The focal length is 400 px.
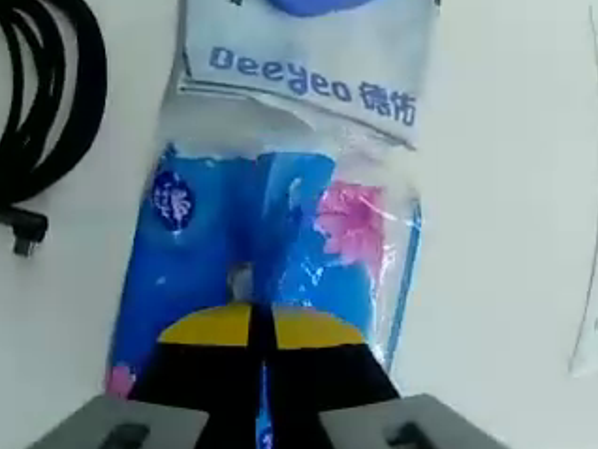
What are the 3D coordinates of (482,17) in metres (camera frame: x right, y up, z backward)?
(0.113, 0.115, -0.194)

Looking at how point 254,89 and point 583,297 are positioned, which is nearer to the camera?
point 254,89

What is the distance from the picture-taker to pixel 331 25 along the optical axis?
0.515 ft

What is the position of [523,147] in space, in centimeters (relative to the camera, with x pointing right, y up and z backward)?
(13.4, 3.8, -20.6)

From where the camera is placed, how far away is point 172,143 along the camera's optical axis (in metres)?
0.150

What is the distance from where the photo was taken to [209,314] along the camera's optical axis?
105 mm

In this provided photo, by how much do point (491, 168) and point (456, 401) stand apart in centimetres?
13.3

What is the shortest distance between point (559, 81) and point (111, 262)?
0.929 ft

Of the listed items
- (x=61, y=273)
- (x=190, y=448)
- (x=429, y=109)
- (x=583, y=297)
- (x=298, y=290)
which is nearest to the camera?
(x=190, y=448)

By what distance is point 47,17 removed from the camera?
0.123 meters

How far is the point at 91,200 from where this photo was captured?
14.2cm

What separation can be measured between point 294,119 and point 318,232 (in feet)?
0.205

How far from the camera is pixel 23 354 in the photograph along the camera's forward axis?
13.6cm

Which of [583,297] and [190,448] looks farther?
[583,297]

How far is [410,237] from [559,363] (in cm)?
17.8

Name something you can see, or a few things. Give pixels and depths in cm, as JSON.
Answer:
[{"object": "blue tissue pack", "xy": [266, 254], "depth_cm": 12.0}]

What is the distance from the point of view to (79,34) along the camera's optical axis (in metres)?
0.128

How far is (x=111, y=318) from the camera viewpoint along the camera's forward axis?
14.8 centimetres
